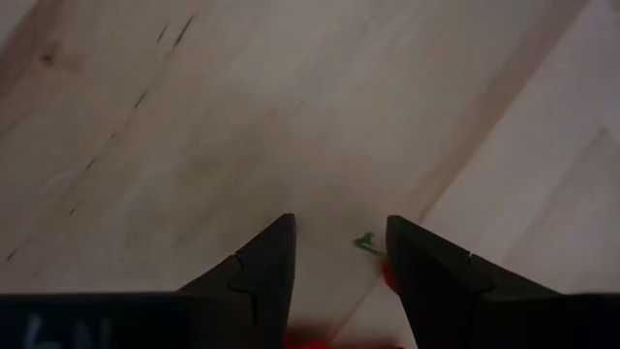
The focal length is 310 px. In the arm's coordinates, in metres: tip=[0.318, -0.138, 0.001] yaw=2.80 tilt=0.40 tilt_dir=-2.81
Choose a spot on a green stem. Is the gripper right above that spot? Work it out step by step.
Green stem: pixel (367, 243)
Spot straight below the gripper: (332, 226)
Error right in the picture ≈ 0.015 m
Error up in the picture ≈ -0.009 m
Picture right, in the arm's axes = (cos(yaw), sin(yaw)) = (cos(2.80), sin(2.80)) = (-0.942, 0.335)
Picture up, in the arm's axes = (-sin(yaw), cos(yaw)) = (-0.335, -0.942)
Move = error right · picture right + error up · picture up = 0.015 · (-0.942, 0.335) + (-0.009) · (-0.335, -0.942) = (-0.011, 0.014) m
Target = tip + move = (0.318, -0.138) + (-0.011, 0.014) = (0.307, -0.124) m
Length of the move = √((-0.011)² + 0.014²) = 0.018 m
Lined up (within 0.02 m)? 0.018 < 0.02, so yes
